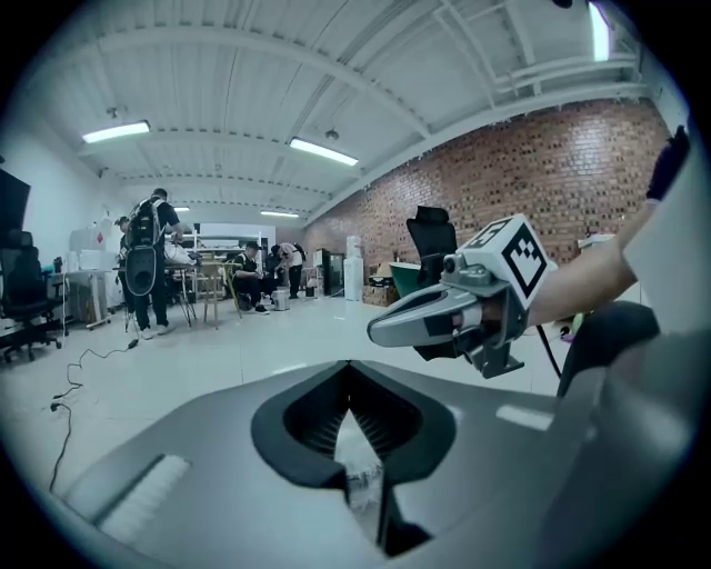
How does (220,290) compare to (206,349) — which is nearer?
(206,349)

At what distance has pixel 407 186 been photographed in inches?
101.71

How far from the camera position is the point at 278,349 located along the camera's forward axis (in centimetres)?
113.1

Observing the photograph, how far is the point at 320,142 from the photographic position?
251.0cm

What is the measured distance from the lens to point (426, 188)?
90.79 inches

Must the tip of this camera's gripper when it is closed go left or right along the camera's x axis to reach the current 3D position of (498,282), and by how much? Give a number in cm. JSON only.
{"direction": "right", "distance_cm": 12.7}

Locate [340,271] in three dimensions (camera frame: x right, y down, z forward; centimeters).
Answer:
(-23.9, -26.2, 400.6)

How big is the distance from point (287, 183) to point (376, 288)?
140.58 inches

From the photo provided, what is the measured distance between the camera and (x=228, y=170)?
283.4 cm

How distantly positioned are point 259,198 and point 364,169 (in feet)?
10.442

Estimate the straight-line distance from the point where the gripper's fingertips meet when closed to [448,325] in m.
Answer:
0.087

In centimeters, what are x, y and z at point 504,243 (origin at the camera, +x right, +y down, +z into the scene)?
(14.0, -3.5, 11.9)

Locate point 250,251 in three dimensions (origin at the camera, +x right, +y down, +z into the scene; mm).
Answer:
(-1638, -507, 2497)

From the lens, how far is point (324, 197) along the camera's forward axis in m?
4.608

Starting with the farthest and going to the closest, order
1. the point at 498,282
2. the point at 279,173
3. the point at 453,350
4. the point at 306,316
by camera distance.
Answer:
the point at 279,173 > the point at 306,316 > the point at 453,350 > the point at 498,282

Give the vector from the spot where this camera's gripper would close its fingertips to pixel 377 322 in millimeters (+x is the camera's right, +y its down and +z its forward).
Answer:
(19, -13, 54)

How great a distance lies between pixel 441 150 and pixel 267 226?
17.601 feet

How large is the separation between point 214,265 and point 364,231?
2822mm

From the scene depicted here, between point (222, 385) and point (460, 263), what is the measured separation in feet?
3.473

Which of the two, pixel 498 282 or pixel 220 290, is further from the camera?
pixel 220 290

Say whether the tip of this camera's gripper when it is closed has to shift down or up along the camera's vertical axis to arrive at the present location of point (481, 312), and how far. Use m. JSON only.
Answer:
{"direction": "up", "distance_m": 0.025}

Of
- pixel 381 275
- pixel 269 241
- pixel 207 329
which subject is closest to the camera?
pixel 207 329

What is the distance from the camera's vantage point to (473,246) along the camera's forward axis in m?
0.160

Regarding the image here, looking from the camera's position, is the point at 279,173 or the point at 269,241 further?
the point at 269,241

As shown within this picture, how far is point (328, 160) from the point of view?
291.9 cm

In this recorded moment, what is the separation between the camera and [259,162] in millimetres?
2851

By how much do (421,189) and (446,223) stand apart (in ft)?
4.522
